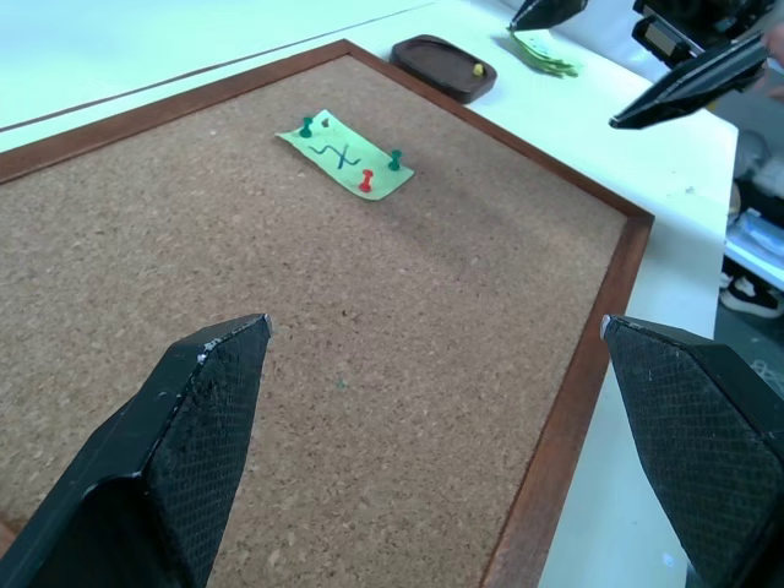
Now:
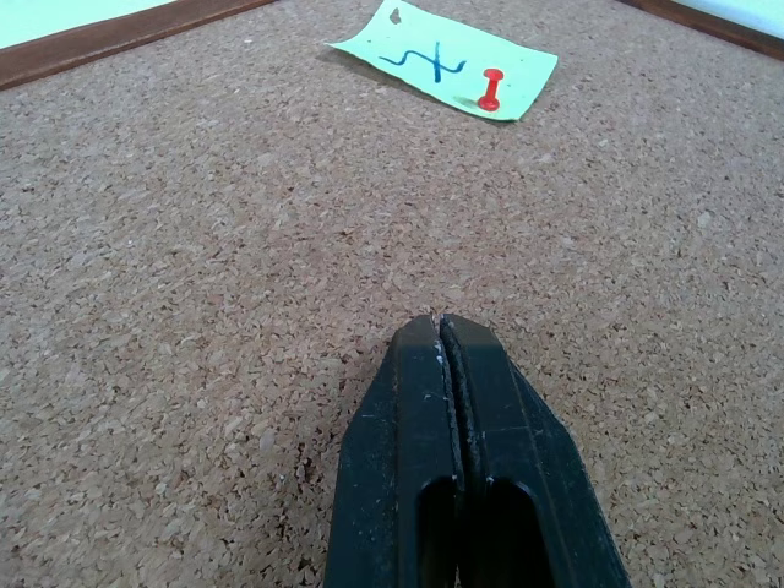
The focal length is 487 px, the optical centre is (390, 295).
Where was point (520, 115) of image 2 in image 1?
[382, 196]
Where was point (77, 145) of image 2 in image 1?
[121, 204]
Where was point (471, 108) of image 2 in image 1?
[354, 190]
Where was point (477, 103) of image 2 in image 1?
[358, 187]
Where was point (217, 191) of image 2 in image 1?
[212, 237]
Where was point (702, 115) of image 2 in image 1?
[486, 199]
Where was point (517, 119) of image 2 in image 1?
[381, 199]
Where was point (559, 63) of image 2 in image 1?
[408, 159]
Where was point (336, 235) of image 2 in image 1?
[281, 265]
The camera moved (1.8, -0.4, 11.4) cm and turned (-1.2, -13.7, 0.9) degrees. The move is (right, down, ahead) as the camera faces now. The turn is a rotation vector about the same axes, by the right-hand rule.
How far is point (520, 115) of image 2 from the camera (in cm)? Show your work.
In image 1: (382, 196)
Lens distortion: small
With the camera's turn undone = (382, 196) rotated by (1.2, 13.7, -0.9) degrees = (499, 182)
Parallax in y = 182 - 115 = 67 px
Pixels from centre = 182 - 295 = -113 px
Depth = (focal length × move down - pixels from centre × move ahead) / parallax = (487 × (-0.4) - (-113) × 11.4) / 67 = (-194.8 - (-1288.2)) / 67 = 1093.4 / 67 = 16.3 cm
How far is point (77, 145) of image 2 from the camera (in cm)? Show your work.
In image 1: (121, 204)
Lens distortion: small
With the camera's turn undone = (121, 204) rotated by (1.2, 13.7, -0.9) degrees = (256, 205)
Parallax in x = 256 - 77 = 179 px
Pixels from centre = 256 - 390 = -134 px
Depth = (focal length × move right - pixels from centre × move ahead) / parallax = (487 × 1.8 - (-134) × 11.4) / 179 = (876.6 - (-1527.6)) / 179 = 2404.2 / 179 = 13.4 cm
